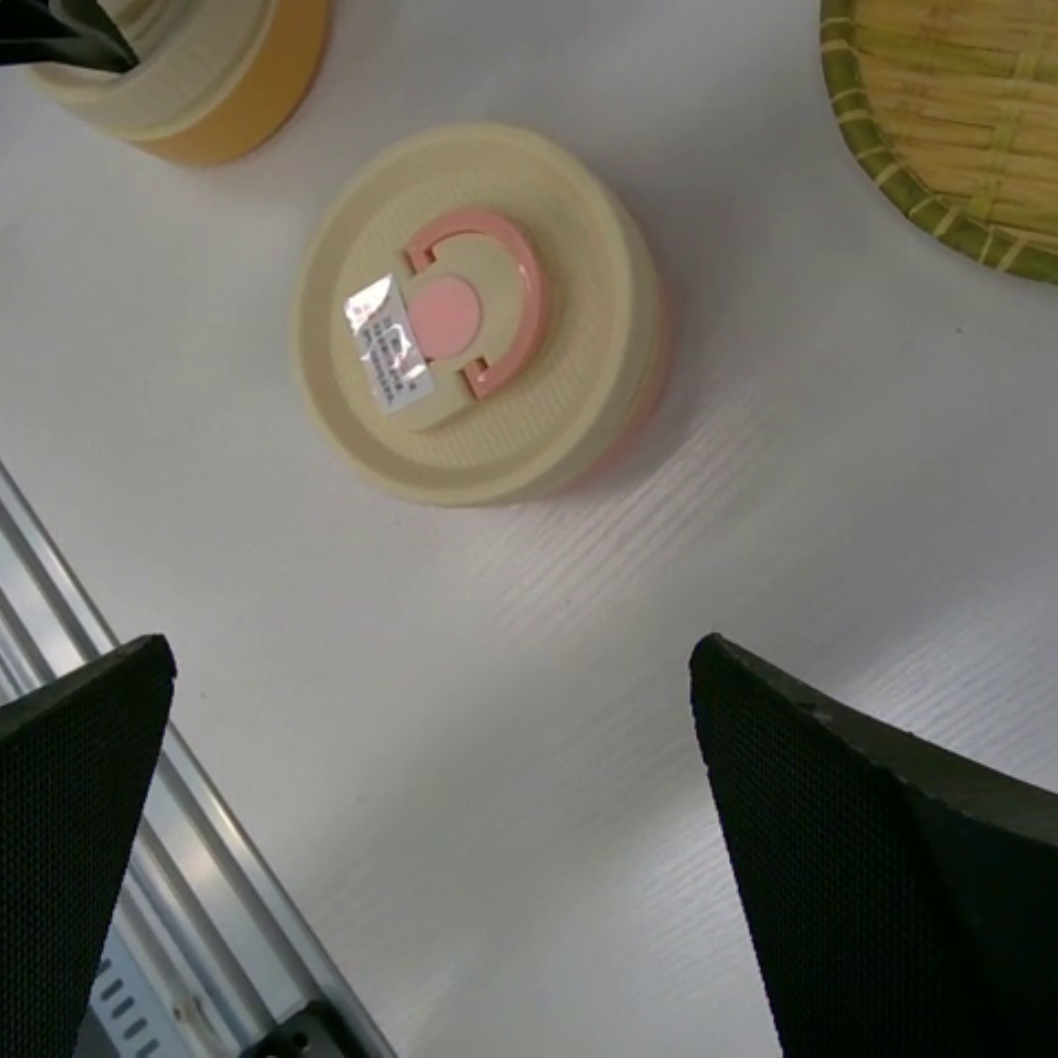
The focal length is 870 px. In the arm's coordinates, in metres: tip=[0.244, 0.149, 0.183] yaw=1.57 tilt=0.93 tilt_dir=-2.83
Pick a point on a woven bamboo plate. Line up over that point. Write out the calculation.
Woven bamboo plate: at (999, 115)
Where the gripper would land: (613, 593)
Gap right in the image ≈ 0.116 m
Gap up in the image ≈ 0.145 m
Image right, in the arm's axes = (cos(yaw), sin(yaw)) = (cos(1.57), sin(1.57)) = (0.001, 1.000)
Image up, in the arm's axes = (-sin(yaw), cos(yaw)) = (-1.000, 0.001)
Move = gap right · image right + gap up · image up = 0.116 · (0.001, 1.000) + 0.145 · (-1.000, 0.001) = (-0.145, 0.116) m
New position = tip + move = (0.244, 0.149) + (-0.145, 0.116) = (0.099, 0.265) m
Distance to move = √((-0.145)² + 0.116²) = 0.186 m
Lined up already (within 0.02 m)? 0.186 ≥ 0.02, so no
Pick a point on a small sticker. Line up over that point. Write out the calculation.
Small sticker: at (391, 353)
Where the gripper would land: (613, 593)
Gap right in the image ≈ -0.057 m
Gap up in the image ≈ 0.076 m
Image right, in the arm's axes = (cos(yaw), sin(yaw)) = (cos(1.57), sin(1.57)) = (0.001, 1.000)
Image up, in the arm's axes = (-sin(yaw), cos(yaw)) = (-1.000, 0.001)
Move = gap right · image right + gap up · image up = -0.057 · (0.001, 1.000) + 0.076 · (-1.000, 0.001) = (-0.076, -0.057) m
New position = tip + move = (0.244, 0.149) + (-0.076, -0.057) = (0.168, 0.092) m
Distance to move = √((-0.076)² + (-0.057)²) = 0.095 m
Lined up already (within 0.02 m)? 0.095 ≥ 0.02, so no
